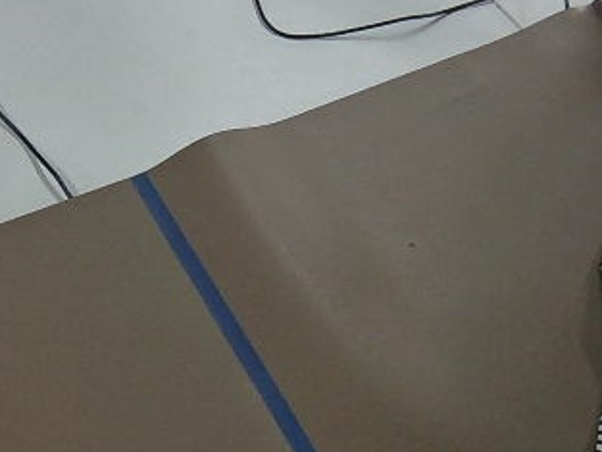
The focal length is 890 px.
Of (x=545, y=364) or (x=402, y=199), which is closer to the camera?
(x=545, y=364)

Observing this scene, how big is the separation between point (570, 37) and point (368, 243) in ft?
0.808

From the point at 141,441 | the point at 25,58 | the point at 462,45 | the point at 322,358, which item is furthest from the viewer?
the point at 462,45

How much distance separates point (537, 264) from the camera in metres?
0.534

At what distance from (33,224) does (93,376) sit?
0.354ft

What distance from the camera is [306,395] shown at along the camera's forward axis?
1.528ft

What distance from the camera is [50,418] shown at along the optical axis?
0.443 metres

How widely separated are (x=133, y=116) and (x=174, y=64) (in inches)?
2.68

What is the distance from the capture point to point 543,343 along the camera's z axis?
19.73 inches

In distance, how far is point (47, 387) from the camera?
0.453 meters

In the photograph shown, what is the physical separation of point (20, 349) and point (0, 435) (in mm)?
49

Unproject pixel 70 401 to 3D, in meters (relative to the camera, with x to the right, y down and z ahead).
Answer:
(-0.118, 0.090, 0.450)

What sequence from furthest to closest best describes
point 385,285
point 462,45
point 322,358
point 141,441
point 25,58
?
point 462,45 > point 25,58 > point 385,285 > point 322,358 > point 141,441

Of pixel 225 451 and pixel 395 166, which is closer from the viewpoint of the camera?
pixel 225 451

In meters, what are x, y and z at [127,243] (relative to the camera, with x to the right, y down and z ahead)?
(-0.100, 0.010, 0.512)

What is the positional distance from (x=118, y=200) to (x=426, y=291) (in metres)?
0.188

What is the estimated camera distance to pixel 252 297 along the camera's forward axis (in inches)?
19.61

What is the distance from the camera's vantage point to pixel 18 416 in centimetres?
44.2

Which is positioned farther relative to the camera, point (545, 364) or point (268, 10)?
point (268, 10)

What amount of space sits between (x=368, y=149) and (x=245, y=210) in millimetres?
95

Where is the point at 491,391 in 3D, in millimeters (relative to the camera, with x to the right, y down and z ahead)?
(102, 89, 479)

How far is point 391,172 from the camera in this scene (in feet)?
1.855

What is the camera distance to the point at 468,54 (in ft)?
2.087
